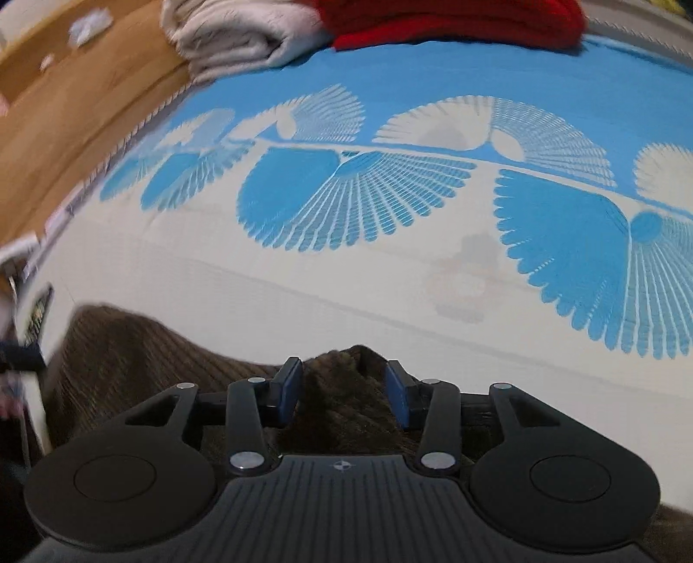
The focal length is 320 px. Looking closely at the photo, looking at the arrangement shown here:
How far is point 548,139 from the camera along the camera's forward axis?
0.936ft

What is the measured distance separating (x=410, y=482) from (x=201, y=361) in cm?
18.0

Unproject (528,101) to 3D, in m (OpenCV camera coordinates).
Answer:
(0.250, -0.259, 0.334)

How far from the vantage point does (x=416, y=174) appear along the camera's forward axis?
311mm

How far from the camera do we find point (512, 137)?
303mm

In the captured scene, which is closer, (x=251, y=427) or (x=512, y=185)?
(x=251, y=427)

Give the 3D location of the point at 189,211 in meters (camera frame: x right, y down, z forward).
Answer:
(-0.217, -0.112, 0.407)

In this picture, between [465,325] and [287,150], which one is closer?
[465,325]

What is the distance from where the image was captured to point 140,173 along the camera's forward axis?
58.7cm

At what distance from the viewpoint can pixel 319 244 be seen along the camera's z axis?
0.297 metres

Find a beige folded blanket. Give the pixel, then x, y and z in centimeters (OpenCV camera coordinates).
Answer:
(243,34), at (-27.7, -70.3, 64.7)

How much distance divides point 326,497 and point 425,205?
0.275m

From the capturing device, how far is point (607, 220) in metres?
0.215

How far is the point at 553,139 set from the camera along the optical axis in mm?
283

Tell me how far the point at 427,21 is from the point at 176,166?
59.0 centimetres

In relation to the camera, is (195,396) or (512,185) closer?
(195,396)

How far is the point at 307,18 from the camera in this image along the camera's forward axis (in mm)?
578

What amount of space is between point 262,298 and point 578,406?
263 mm
